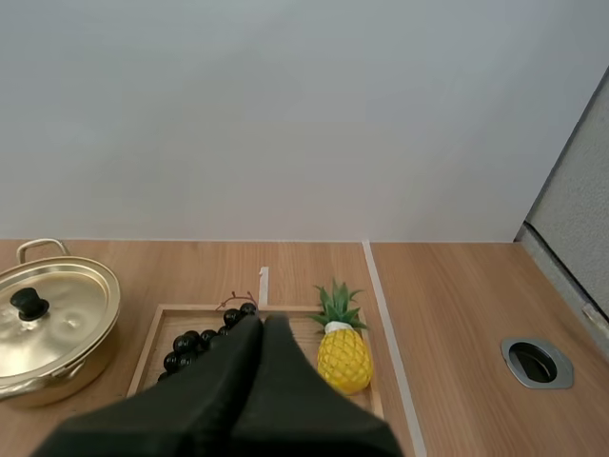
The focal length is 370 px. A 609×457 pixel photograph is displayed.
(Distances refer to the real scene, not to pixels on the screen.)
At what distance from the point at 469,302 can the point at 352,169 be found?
248mm

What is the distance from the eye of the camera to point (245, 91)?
0.44 m

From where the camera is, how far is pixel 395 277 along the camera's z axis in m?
0.55

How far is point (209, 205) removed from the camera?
1.802ft

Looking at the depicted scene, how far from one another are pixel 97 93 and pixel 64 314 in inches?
9.96

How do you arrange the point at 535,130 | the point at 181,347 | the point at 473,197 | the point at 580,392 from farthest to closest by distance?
the point at 473,197
the point at 535,130
the point at 580,392
the point at 181,347

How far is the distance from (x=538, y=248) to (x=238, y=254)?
1.550 ft

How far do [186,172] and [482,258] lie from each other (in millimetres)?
472

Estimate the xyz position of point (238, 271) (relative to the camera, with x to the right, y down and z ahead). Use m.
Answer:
(-0.101, 0.060, 0.543)

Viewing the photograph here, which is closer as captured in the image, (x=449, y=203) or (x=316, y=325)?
(x=316, y=325)

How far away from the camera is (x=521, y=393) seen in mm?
418

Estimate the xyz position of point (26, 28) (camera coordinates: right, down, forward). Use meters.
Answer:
(-0.290, -0.209, 0.380)

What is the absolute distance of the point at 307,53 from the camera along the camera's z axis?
41.4cm

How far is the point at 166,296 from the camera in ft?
1.64

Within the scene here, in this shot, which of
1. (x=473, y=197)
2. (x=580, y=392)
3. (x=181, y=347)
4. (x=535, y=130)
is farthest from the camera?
(x=473, y=197)

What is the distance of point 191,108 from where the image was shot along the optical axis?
44.9 cm

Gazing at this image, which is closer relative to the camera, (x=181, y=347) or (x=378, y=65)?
(x=181, y=347)

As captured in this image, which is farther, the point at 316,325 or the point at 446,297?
the point at 446,297

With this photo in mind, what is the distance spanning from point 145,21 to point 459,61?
13.77 inches

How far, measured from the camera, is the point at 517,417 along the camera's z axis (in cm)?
39.7

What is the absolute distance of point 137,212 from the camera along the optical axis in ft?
1.81

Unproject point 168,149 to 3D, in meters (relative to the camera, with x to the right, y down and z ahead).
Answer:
(-0.182, -0.107, 0.486)

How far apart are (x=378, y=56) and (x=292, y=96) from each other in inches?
4.27
